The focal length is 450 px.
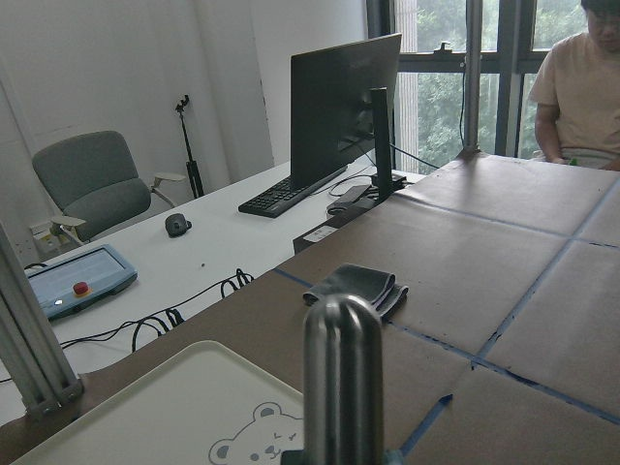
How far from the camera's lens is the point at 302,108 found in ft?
3.511

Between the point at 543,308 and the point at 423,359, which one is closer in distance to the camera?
the point at 423,359

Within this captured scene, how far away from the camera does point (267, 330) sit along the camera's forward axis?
0.740 metres

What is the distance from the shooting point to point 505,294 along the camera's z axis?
0.791 m

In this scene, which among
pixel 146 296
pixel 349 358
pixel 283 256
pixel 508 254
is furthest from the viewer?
pixel 283 256

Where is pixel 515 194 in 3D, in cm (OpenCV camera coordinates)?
(56.0, -11.2, 122.9)

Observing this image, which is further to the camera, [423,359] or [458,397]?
[423,359]

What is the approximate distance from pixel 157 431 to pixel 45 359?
0.607ft

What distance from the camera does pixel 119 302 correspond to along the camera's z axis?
3.541 ft

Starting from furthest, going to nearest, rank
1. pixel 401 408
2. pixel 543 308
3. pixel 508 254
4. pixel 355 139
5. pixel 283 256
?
pixel 355 139 > pixel 283 256 > pixel 508 254 > pixel 543 308 > pixel 401 408

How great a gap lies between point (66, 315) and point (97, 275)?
168 millimetres

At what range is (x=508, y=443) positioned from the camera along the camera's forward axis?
0.509m

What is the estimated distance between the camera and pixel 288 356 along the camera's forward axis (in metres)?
0.677

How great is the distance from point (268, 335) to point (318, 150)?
0.589 m

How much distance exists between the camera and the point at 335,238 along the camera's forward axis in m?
1.056

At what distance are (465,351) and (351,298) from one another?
0.596m

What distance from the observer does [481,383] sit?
59.8cm

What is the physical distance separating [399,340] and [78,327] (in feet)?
2.359

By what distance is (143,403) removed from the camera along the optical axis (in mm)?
606

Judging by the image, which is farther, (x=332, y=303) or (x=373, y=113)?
(x=373, y=113)

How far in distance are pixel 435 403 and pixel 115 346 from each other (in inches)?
25.72

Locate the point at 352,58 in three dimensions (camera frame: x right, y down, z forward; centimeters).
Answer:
(11.1, -47.1, 120.1)

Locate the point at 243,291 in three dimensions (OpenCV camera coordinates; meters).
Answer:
(-0.128, 0.107, 0.865)
